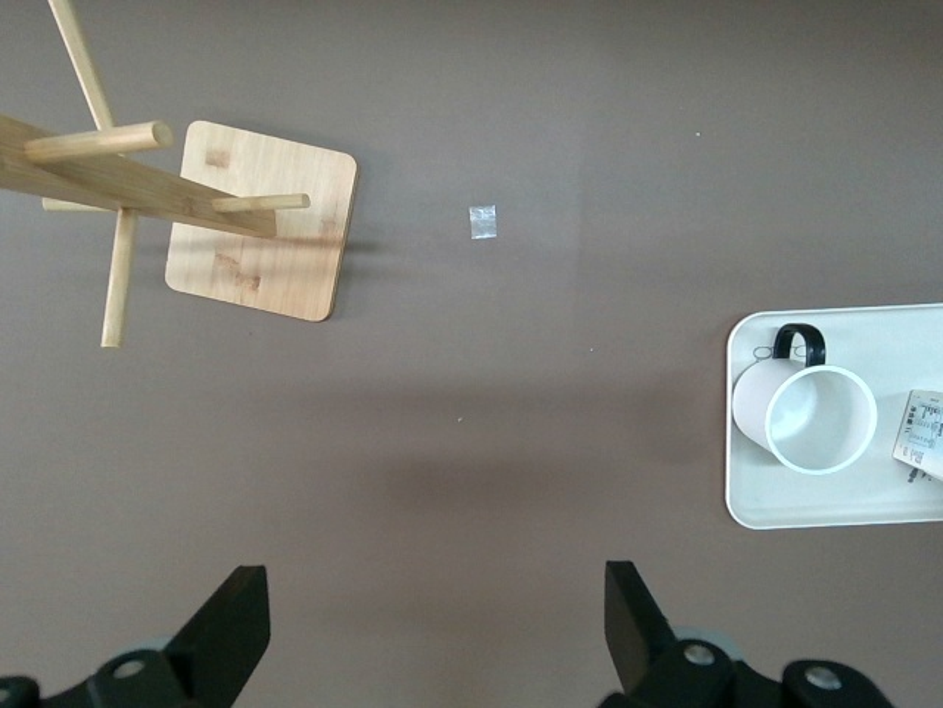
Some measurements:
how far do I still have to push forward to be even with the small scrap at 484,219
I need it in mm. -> 390
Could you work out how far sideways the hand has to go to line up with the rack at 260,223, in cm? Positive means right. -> -18
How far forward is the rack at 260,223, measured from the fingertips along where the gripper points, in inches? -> 14
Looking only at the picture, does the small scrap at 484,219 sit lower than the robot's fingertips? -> no
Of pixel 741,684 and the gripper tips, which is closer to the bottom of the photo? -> pixel 741,684
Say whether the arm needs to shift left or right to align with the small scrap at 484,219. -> right
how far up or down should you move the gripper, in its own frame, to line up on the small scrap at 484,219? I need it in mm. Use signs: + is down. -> -162
